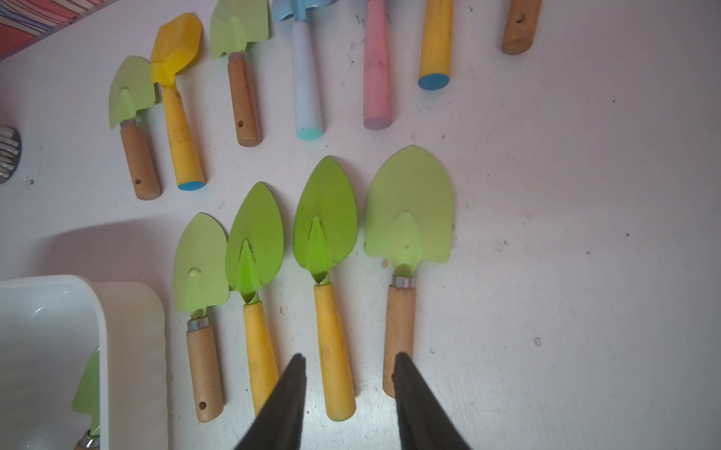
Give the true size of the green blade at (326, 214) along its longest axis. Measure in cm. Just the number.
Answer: 11.3
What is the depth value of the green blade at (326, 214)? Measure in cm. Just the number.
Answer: 22.0
